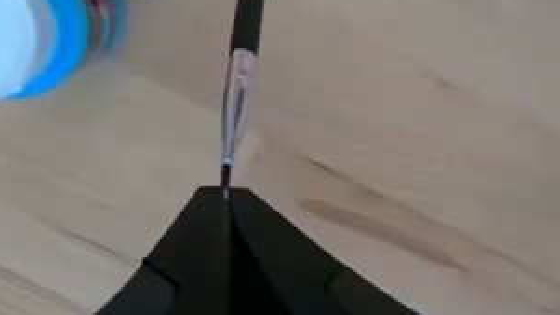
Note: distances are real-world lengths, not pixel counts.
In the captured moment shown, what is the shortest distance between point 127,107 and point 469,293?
0.487ft

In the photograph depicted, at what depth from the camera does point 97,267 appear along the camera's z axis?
23.2 centimetres

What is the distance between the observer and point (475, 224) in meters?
0.243

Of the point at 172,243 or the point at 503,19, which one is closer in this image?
the point at 172,243

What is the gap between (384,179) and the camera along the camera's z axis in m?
0.234

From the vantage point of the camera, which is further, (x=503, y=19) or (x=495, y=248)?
(x=495, y=248)

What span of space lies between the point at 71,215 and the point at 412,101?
0.437ft

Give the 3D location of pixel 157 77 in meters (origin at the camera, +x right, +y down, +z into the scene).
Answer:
(-0.045, -0.029, 0.214)

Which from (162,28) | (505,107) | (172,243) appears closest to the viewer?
(172,243)

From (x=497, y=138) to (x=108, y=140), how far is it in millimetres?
141

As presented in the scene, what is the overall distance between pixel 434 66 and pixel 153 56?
10.0 centimetres

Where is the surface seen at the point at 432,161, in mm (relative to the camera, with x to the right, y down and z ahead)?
(54, 1, 234)

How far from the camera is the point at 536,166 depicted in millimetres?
239

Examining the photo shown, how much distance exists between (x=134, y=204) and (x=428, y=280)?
0.116m

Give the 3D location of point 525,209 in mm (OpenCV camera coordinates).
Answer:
(88, 18, 243)

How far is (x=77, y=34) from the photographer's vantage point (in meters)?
0.138

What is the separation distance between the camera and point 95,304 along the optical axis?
0.776 feet

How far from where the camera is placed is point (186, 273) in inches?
2.84

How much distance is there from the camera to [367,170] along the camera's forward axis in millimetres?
233

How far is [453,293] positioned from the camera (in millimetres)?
250

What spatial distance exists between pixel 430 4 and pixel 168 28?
9.2cm

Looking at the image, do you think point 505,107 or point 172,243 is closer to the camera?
point 172,243

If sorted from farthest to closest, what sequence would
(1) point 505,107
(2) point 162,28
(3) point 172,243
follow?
(1) point 505,107 → (2) point 162,28 → (3) point 172,243
